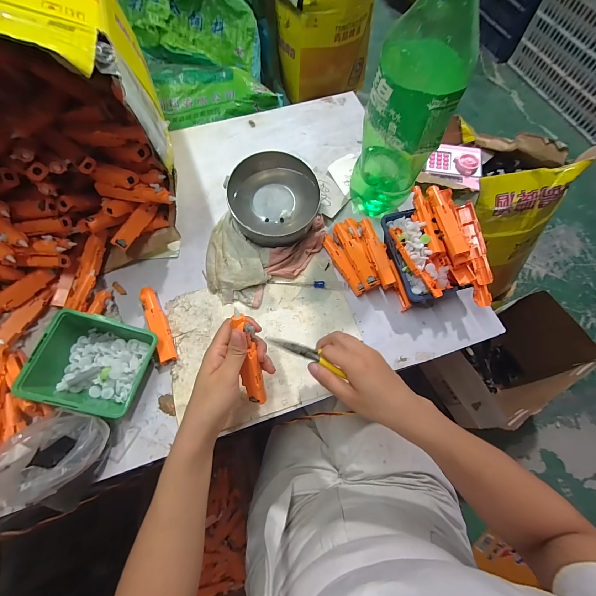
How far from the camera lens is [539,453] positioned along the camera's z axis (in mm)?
925

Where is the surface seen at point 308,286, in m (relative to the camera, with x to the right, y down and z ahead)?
(0.018, -0.020, 0.457)

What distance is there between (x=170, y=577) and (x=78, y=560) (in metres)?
0.621

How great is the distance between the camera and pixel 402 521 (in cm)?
35.1

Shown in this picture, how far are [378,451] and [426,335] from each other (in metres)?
0.197

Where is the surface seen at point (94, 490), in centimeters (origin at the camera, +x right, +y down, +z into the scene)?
(-34.6, 32.7, 48.8)

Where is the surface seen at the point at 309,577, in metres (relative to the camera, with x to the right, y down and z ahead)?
(0.012, 0.301, 0.310)

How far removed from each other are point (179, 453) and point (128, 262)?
1.045 ft

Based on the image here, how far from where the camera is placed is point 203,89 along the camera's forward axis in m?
0.621

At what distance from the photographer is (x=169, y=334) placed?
0.410 meters

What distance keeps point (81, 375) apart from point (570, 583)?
0.547 meters

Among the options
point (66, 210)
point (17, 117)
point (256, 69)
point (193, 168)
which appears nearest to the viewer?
point (17, 117)

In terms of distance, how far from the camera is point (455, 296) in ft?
1.477

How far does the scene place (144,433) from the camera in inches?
14.48

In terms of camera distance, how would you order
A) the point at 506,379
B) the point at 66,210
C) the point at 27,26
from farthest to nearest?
the point at 506,379, the point at 66,210, the point at 27,26

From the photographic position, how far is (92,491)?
485 mm

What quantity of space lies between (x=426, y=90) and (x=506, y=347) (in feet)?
3.421

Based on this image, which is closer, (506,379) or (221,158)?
(221,158)

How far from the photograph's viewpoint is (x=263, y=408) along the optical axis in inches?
15.05

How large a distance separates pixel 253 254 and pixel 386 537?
40.2cm

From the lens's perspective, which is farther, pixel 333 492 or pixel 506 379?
pixel 506 379

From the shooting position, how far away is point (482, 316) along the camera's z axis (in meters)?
0.436

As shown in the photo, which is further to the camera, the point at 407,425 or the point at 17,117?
the point at 17,117
